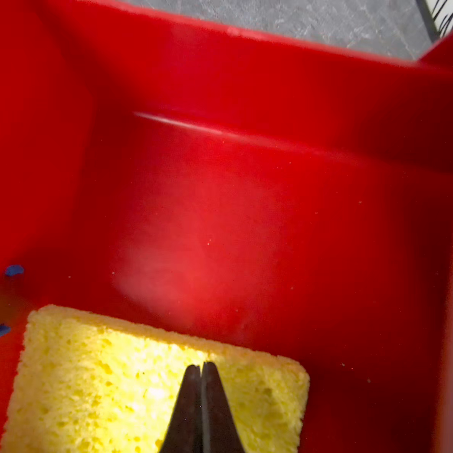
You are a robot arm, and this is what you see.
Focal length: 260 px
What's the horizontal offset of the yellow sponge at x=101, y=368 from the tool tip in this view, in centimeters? Should be 4.3cm left.
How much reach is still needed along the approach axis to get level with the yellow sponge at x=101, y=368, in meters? The yellow sponge at x=101, y=368 is 0.010m ahead.
